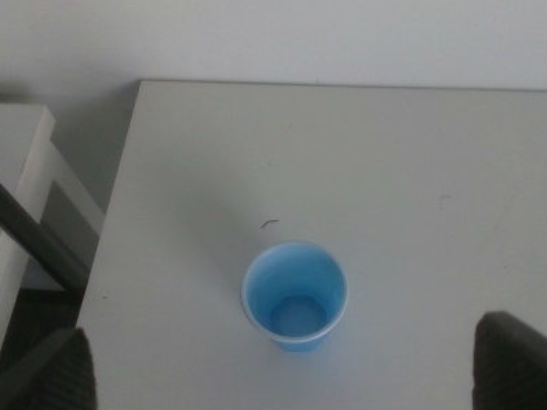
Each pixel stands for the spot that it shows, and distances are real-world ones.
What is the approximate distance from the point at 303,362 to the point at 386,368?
0.203ft

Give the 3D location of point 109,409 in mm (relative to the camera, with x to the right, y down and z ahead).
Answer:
(-123, 154, 469)

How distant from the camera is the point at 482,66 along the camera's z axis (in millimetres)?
561

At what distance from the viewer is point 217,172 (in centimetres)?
56.7

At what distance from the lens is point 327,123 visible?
0.584 meters

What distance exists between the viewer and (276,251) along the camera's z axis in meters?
0.427

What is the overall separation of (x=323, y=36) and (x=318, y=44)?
0.011m

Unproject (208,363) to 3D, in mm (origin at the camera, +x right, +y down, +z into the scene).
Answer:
(-50, 123, 480)

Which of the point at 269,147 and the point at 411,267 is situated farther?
the point at 269,147

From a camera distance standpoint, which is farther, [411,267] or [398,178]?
[398,178]

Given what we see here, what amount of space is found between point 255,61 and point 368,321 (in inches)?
10.42

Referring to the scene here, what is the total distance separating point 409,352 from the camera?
472mm

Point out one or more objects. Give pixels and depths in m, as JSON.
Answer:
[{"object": "table", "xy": [449, 164], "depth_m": 0.550}, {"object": "cup", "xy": [295, 297], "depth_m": 0.494}]

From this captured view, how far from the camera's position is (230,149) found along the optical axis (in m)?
0.579

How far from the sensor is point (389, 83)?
59.6 cm

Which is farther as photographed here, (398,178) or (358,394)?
(398,178)

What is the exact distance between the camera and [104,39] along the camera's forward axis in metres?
0.582

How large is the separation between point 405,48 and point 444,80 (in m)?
0.057
